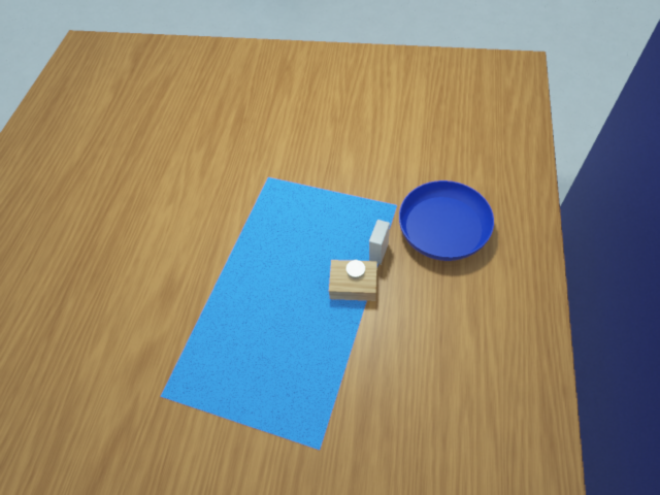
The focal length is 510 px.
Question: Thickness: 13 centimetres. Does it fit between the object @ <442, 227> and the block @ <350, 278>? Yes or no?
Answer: No.

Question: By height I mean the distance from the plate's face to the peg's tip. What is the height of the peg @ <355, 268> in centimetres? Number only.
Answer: 1

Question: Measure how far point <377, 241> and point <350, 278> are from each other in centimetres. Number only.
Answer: 7

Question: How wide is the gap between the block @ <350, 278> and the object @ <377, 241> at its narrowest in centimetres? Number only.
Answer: 1

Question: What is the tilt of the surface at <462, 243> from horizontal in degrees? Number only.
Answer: 0

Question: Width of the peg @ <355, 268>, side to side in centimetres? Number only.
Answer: 3

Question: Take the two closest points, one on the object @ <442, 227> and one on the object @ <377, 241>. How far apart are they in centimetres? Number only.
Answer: 2

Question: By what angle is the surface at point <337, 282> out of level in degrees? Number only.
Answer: 0

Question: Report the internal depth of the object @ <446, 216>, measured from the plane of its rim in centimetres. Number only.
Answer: 3

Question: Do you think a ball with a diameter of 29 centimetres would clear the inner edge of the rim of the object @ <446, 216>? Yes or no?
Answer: No.

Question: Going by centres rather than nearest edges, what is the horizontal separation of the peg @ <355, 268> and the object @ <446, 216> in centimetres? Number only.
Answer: 17

